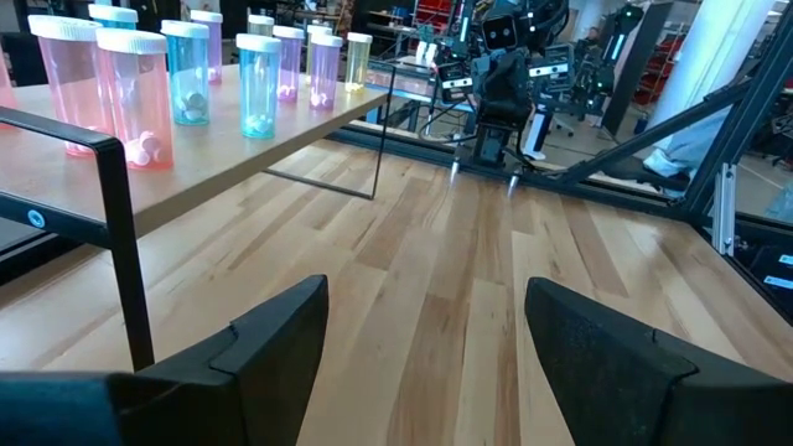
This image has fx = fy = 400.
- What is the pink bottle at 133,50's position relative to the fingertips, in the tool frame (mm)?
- Left: 123 millimetres, up: 68 millimetres and forward: 86 millimetres.
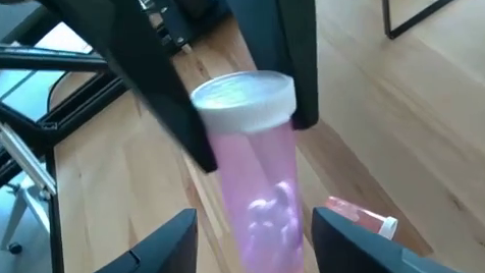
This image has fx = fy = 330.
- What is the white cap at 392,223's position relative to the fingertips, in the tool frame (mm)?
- Right: 130 millimetres, down: 92 millimetres and forward: 150 millimetres.
